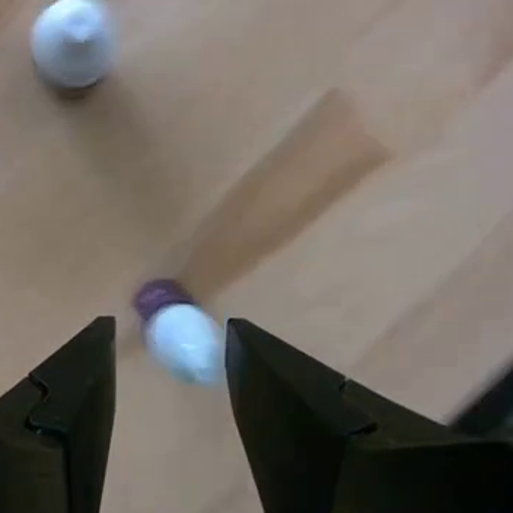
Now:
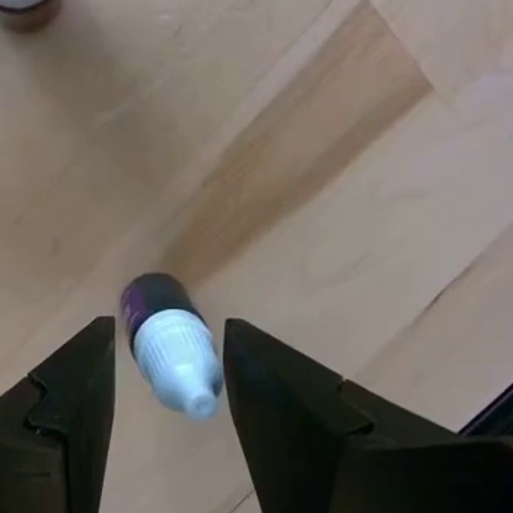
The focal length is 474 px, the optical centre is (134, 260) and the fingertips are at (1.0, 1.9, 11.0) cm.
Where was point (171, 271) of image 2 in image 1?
[180, 280]
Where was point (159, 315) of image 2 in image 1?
[169, 308]
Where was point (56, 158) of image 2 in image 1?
[88, 195]
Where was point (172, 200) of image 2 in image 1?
[185, 227]
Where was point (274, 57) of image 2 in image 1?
[268, 125]
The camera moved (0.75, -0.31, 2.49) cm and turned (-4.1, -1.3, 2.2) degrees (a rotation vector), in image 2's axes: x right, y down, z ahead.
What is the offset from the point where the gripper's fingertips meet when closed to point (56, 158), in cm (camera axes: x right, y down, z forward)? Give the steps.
Same point in image 1: (88, 195)
Lens distortion: small
Corrected for the turn = (88, 195) rotated by (4.1, 1.3, -2.2) degrees = (95, 162)
Shift in x = 95 − 56 = 39 px
Pixels from centre = 95 − 134 = -39 px
Depth = (focal length × move right − pixels from centre × move ahead) ÷ shift = (474 × 0.75 − (-39) × 2.49) ÷ 39 = (355.5 − (-97.11)) ÷ 39 = 452.61 ÷ 39 = 11.6 cm
Right of the camera = (x − centre x) × depth ÷ focal length = (56 − 134) × 11.6 ÷ 474 = -1.9 cm
Down from the camera = (y − centre y) × depth ÷ focal length = (158 − 260) × 11.6 ÷ 474 = -2.5 cm
From the fingertips = (right, down, depth) − fingertips = (-1.9, -2.5, 11.6) − (1.0, 1.9, 11.0) = (-2.9, -4.4, 0.6) cm
Between the fingers? no
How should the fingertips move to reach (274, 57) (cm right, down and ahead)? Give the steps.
Same point in image 1: (268, 125)
Lens distortion: small, but the point shifts too little to triangulate reliably
Depth ≈ 11.5 cm
Right of the camera = (x − centre x) × depth ÷ focal length = (274 − 134) × 11.5 ÷ 474 = 3.4 cm
Down from the camera = (y − centre y) × depth ÷ focal length = (57 − 260) × 11.5 ÷ 474 = -4.9 cm
From the fingertips = (right, down, depth) − fingertips = (3.4, -4.9, 11.5) − (1.0, 1.9, 11.0) = (2.4, -6.8, 0.5) cm
Between the fingers? no
